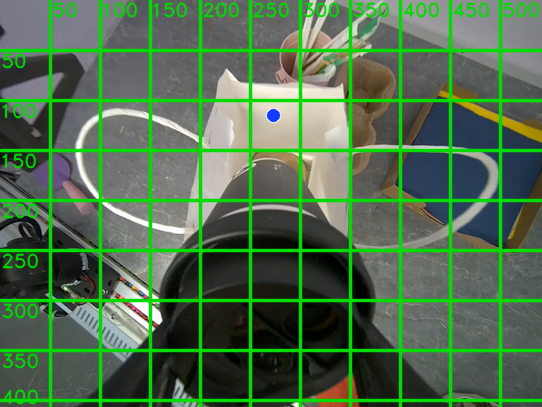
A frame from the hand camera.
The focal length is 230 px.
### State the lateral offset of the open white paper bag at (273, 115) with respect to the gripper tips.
1.4 cm right

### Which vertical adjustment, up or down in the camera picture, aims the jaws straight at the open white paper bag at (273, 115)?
up

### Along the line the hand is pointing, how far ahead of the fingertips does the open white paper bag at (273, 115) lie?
19.6 cm

